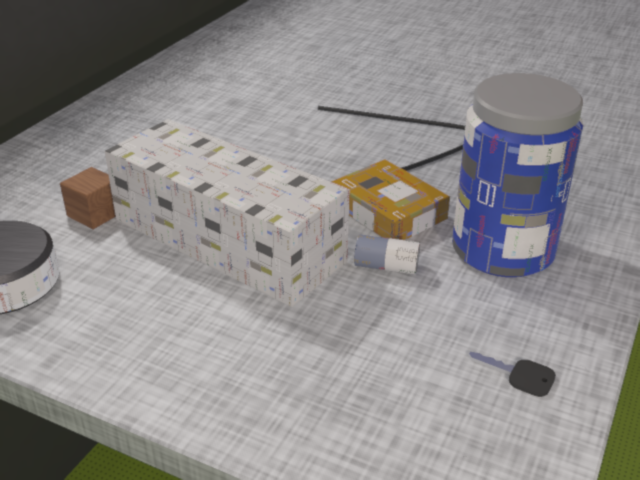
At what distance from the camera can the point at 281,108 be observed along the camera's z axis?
897mm

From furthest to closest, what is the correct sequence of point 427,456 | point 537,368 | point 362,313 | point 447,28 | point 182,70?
point 447,28 > point 182,70 > point 362,313 > point 537,368 > point 427,456

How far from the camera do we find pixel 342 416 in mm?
525

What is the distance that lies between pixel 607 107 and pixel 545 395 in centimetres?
47.2

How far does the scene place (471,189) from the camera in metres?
0.62

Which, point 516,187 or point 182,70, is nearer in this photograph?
point 516,187

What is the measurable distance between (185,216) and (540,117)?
0.929ft

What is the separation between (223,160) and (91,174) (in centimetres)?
13.3

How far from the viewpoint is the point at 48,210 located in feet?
2.38

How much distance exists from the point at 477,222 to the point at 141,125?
0.41 m

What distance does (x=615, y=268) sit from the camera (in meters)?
0.66

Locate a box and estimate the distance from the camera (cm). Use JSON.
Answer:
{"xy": [393, 200], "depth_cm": 69.4}

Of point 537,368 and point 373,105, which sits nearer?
point 537,368

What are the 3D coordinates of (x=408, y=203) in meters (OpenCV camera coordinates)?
(0.076, -0.031, 0.690)

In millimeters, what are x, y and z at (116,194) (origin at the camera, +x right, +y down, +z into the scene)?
(-176, -39, 692)

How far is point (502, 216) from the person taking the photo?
60.8 centimetres

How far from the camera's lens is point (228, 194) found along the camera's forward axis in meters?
0.61

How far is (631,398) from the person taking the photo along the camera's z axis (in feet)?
4.46

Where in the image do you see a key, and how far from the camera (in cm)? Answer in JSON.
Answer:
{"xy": [522, 374], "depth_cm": 55.1}
